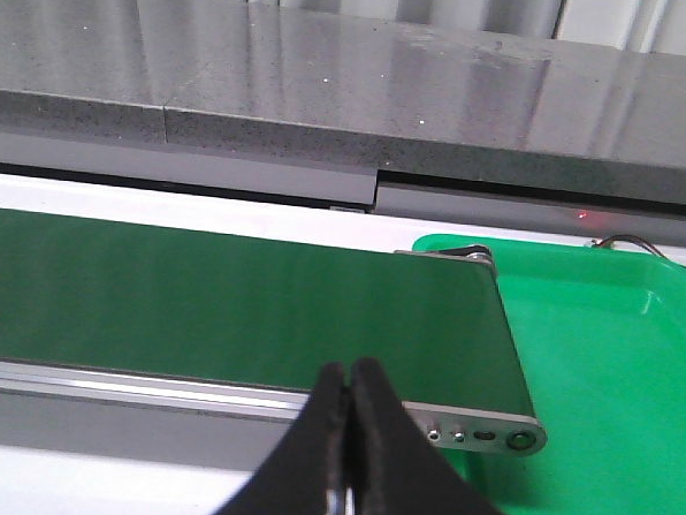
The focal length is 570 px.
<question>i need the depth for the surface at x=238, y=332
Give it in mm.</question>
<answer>About 341 mm</answer>
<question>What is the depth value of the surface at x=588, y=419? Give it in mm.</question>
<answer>About 398 mm</answer>
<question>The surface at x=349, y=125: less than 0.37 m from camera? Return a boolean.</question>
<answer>False</answer>
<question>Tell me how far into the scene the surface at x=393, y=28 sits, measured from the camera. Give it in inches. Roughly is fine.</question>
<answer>About 40 in</answer>
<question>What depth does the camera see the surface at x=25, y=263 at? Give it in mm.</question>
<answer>About 375 mm</answer>
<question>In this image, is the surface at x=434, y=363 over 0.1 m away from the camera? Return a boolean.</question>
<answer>True</answer>
